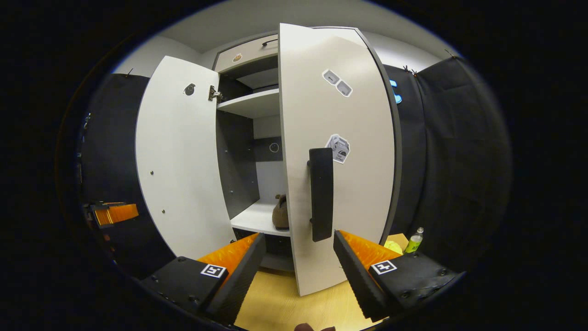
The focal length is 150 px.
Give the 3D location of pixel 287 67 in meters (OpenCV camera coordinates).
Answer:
(-0.014, -0.224, 0.223)

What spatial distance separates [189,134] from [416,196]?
4.476ft

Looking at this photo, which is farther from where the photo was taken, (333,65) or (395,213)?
(395,213)

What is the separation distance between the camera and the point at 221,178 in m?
0.439

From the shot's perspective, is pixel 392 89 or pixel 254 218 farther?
pixel 254 218

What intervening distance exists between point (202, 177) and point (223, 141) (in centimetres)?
17.1

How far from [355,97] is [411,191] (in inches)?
39.79

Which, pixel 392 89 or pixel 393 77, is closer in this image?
pixel 392 89

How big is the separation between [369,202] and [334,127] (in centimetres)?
19.8

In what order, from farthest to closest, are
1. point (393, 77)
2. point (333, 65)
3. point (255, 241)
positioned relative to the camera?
1. point (393, 77)
2. point (333, 65)
3. point (255, 241)

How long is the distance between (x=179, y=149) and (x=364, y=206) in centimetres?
45.6

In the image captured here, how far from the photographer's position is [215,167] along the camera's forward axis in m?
0.405

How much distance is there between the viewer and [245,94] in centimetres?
55.0

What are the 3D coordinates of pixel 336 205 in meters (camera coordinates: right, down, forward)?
(0.084, 0.083, 0.280)

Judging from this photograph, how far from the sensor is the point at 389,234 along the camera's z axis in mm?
901

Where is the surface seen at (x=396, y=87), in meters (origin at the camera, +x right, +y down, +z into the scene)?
(0.763, -0.698, 0.738)

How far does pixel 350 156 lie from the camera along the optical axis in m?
0.269

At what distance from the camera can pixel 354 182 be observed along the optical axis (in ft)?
0.916

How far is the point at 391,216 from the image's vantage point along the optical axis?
0.990ft

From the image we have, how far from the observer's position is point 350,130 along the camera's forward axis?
0.262 metres

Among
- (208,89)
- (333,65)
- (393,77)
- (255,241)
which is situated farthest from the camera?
(393,77)

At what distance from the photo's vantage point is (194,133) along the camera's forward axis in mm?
311

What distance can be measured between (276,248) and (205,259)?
1.896ft
